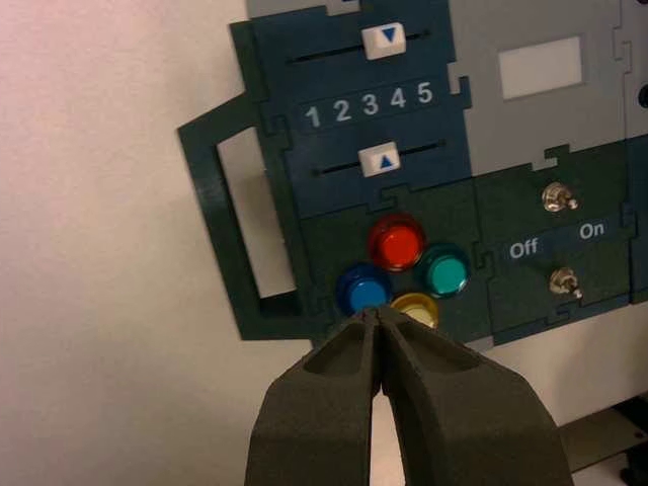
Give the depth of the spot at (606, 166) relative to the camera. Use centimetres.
Estimated at 25.1 cm.

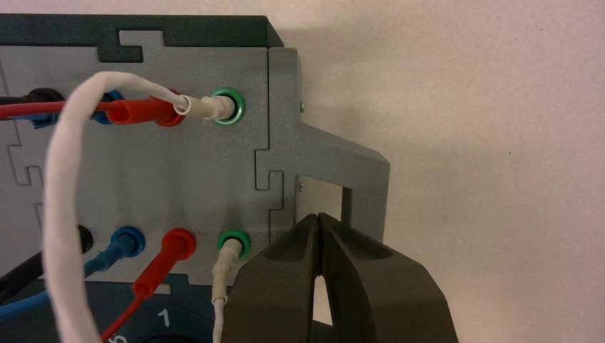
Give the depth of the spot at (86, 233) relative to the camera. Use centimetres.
Estimated at 12.7 cm.

